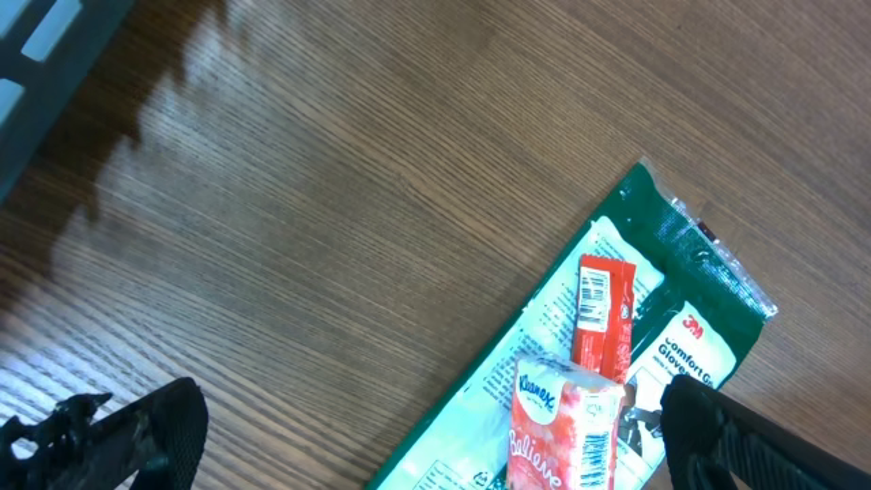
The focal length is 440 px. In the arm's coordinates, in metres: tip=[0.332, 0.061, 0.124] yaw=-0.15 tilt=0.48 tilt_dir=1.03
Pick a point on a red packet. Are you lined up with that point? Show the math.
Red packet: at (603, 324)
Going straight down, the gripper lands at: (383, 307)
Gap right in the picture ≈ 0.111 m
Gap up in the picture ≈ -0.007 m
Picture right, in the arm's axes = (cos(yaw), sin(yaw)) = (cos(-0.15), sin(-0.15)) = (0.989, -0.149)
Picture up, in the arm's axes = (-sin(yaw), cos(yaw)) = (0.149, 0.989)
Move = gap right × picture right + gap up × picture up = 0.111 × (0.989, -0.149) + (-0.007) × (0.149, 0.989) = (0.109, -0.023) m
New position = tip + move = (0.332, 0.061) + (0.109, -0.023) = (0.441, 0.038) m
Length of the move = √(0.109² + (-0.023)²) = 0.111 m
Lined up (within 0.02 m)? 0.111 ≥ 0.02, so no
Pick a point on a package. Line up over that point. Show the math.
Package: at (566, 400)
Going straight down, the gripper lands at: (383, 307)
Gap right in the picture ≈ 0.074 m
Gap up in the picture ≈ -0.032 m
Picture right, in the arm's axes = (cos(yaw), sin(yaw)) = (cos(-0.15), sin(-0.15)) = (0.989, -0.149)
Picture up, in the arm's axes = (-sin(yaw), cos(yaw)) = (0.149, 0.989)
Move = gap right × picture right + gap up × picture up = 0.074 × (0.989, -0.149) + (-0.032) × (0.149, 0.989) = (0.068, -0.043) m
New position = tip + move = (0.332, 0.061) + (0.068, -0.043) = (0.400, 0.018) m
Length of the move = √(0.068² + (-0.043)²) = 0.080 m
Lined up to begin with (within 0.02 m)? 0.080 ≥ 0.02, so no
